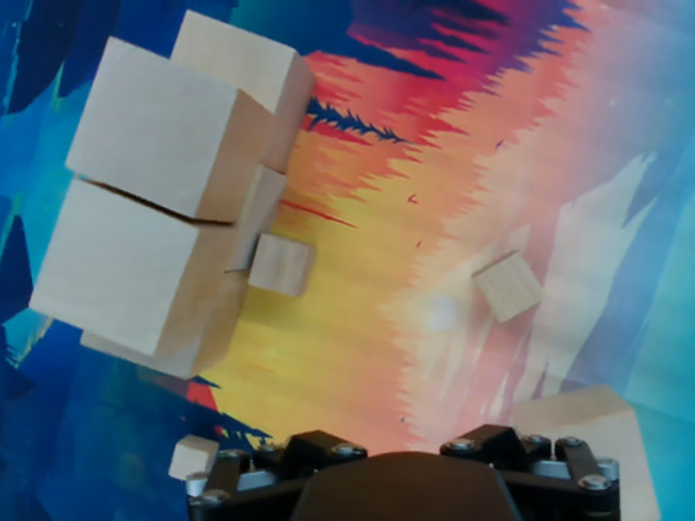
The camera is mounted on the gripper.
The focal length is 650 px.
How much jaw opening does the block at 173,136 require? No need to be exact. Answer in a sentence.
The true width of the block at 173,136 is 0.08 metres.
